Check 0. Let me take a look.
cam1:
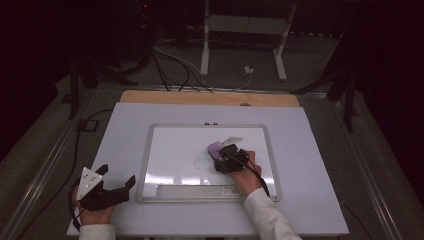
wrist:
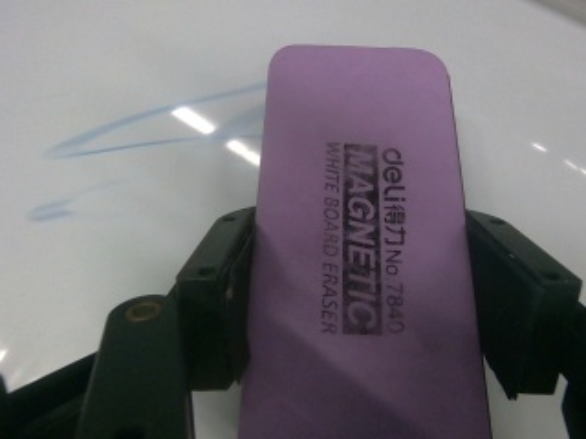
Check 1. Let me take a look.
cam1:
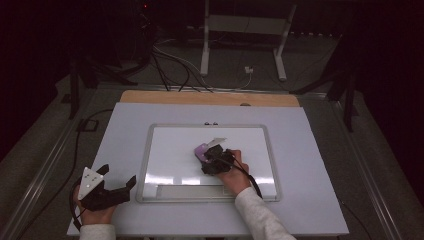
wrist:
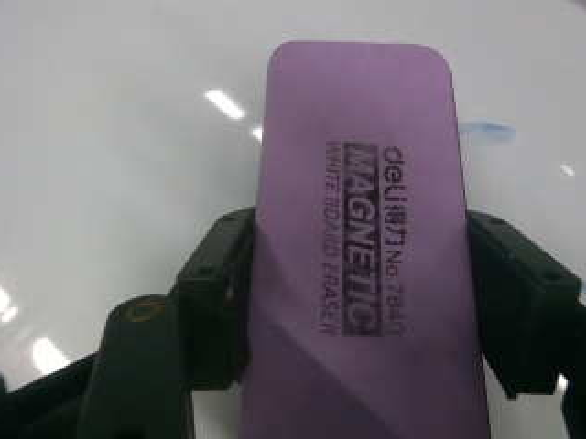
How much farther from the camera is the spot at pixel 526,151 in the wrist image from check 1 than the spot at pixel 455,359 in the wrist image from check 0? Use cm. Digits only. 6.1
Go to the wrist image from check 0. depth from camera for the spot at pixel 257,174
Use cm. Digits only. 12.9
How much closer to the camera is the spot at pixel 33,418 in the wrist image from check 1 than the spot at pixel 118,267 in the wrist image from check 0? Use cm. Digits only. 5.9
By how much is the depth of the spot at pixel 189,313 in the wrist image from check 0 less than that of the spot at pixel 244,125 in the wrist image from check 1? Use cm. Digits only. 6.8
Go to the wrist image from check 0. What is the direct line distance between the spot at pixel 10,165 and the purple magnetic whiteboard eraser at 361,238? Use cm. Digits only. 11.7
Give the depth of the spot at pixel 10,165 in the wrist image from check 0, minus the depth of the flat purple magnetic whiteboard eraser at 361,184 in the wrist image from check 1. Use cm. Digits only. 4.8
